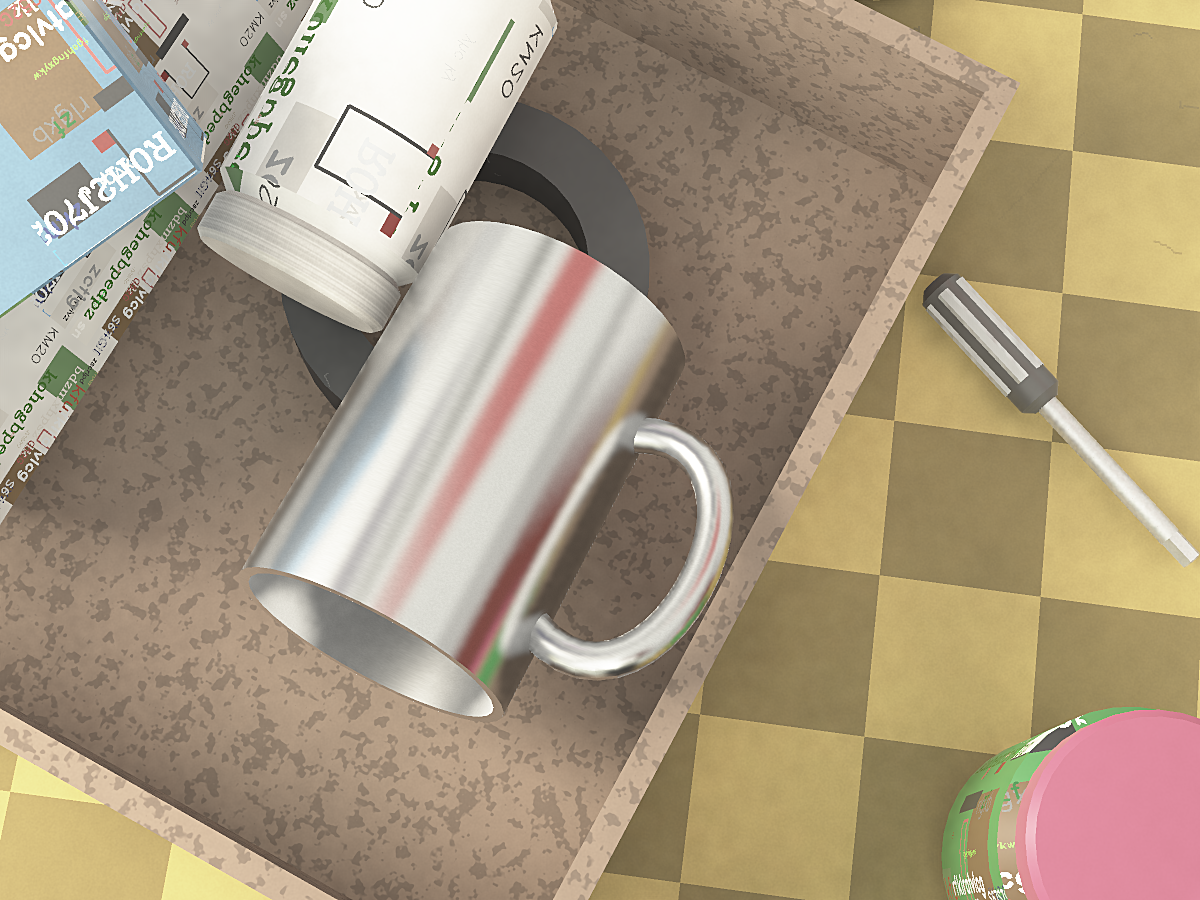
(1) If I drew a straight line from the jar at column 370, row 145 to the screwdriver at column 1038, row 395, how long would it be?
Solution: 22.1 centimeters
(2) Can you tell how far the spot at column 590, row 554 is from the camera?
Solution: 58.1 centimeters
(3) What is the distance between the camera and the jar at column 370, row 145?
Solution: 51.7 centimeters
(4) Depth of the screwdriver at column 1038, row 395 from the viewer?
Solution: 58.6 centimeters
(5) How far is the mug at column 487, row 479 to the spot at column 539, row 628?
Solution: 4.2 centimeters
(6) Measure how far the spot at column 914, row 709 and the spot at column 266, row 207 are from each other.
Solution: 24.4 centimeters
